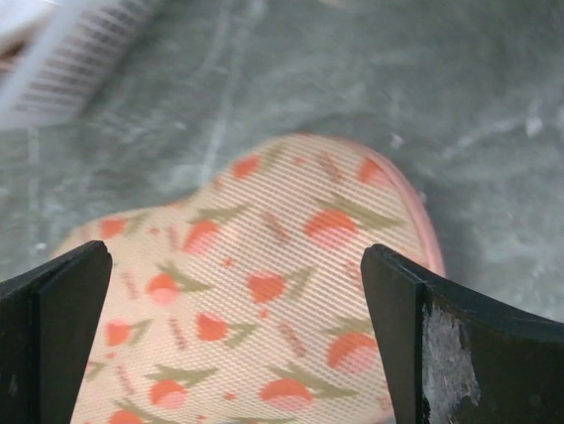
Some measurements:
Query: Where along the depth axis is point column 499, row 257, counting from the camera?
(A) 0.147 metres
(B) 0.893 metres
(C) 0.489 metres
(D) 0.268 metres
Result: (D)
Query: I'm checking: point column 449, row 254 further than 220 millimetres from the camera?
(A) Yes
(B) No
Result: (A)
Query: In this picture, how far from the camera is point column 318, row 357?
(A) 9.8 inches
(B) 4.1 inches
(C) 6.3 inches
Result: (A)
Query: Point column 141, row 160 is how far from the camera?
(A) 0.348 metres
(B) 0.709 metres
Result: (A)
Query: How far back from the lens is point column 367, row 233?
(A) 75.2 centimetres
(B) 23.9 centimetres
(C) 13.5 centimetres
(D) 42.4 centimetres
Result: (B)
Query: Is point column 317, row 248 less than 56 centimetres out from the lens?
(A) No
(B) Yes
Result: (B)
